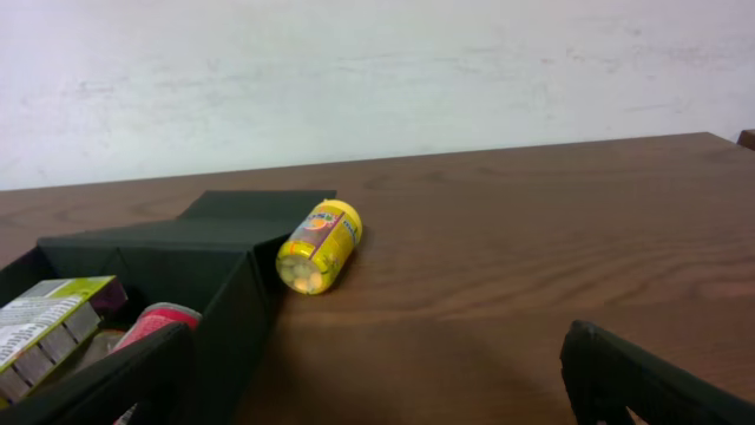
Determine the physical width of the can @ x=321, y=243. 53 millimetres.
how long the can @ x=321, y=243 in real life 98 millimetres.
